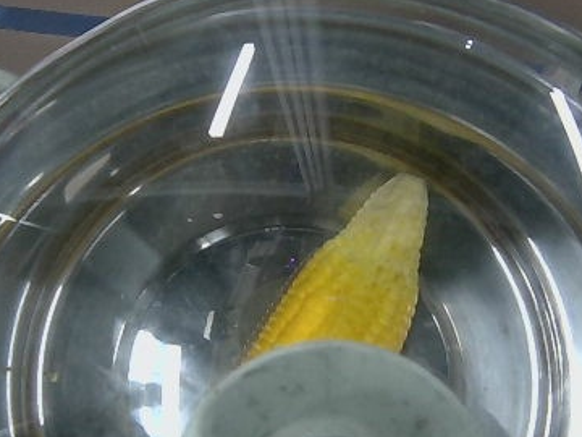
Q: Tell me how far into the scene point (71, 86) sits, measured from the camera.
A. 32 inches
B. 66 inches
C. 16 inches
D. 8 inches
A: D
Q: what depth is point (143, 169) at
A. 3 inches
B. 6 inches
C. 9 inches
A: C
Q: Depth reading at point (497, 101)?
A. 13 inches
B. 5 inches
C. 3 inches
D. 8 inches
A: D
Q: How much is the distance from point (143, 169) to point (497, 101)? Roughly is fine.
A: 4 inches
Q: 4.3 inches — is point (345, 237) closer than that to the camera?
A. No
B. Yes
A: A
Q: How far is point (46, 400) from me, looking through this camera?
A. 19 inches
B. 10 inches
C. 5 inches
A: B
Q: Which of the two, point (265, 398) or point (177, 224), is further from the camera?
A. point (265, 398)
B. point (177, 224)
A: B
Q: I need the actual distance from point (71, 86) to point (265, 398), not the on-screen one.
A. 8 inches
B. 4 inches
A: B
